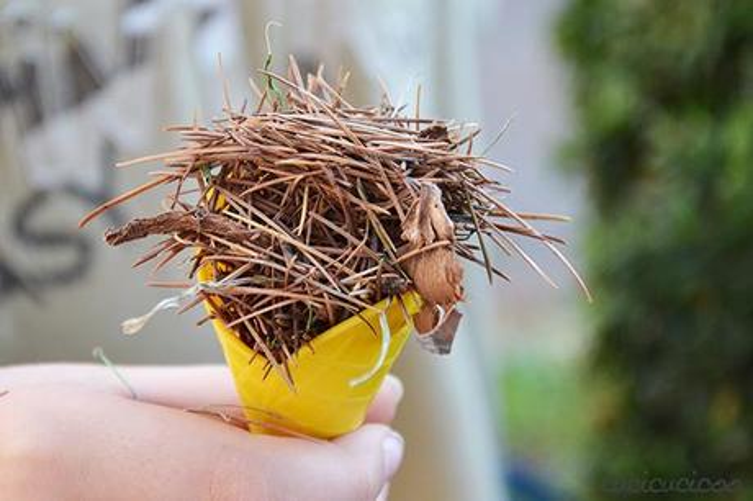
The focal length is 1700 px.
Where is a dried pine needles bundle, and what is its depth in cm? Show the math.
Position in the image: (328, 213)
Edge pixels: (92, 213), (554, 218)
Apparent size = sqrt((554 - 92)**2 + (218 - 213)**2) = 462 px
Physical size ~ 11.0 cm
Depth = focal length * physical size / apparent size = 1700 * 11.0 / 462 = 40.5 cm
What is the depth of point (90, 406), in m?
0.44
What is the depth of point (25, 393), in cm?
44.9
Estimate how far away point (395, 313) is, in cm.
40.5
